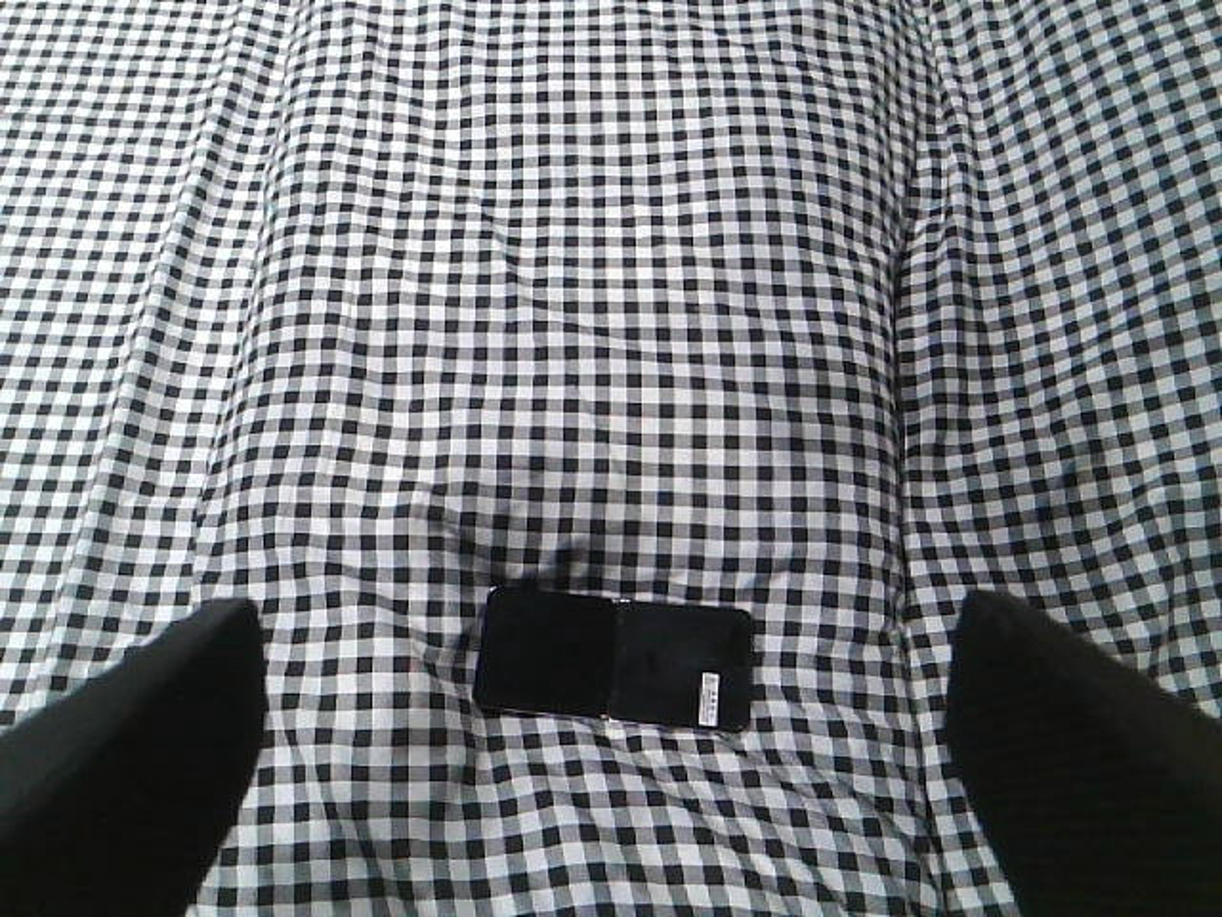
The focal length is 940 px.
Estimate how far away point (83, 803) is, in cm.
7.3
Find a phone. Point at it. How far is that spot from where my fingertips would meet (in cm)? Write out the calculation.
Where the fingertips would meet: pixel (611, 665), depth ~ 12.0 cm
Phone: pixel (566, 654), depth ~ 58.4 cm
Ahead = object depth - fingertip depth = 58.4 - 12.0 = 46.4 cm
Right of the fingertips ~ -2.8 cm
Down from the fingertips ~ 10.9 cm
Distance = sqrt(ahead**2 + right**2 + down**2) = sqrt(46.4**2 + (-2.8)**2 + 10.9**2) = 47.7 cm
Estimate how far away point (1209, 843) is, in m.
0.071
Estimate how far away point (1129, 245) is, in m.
0.700
